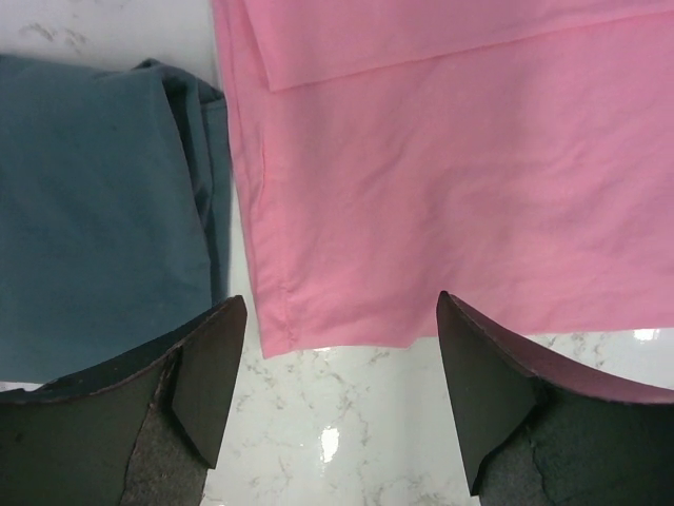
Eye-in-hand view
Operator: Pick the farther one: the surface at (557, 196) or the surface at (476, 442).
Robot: surface at (557, 196)
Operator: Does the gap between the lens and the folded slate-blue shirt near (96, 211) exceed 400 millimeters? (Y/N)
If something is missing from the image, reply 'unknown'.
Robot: N
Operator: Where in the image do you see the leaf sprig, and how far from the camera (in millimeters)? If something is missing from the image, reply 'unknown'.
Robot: unknown
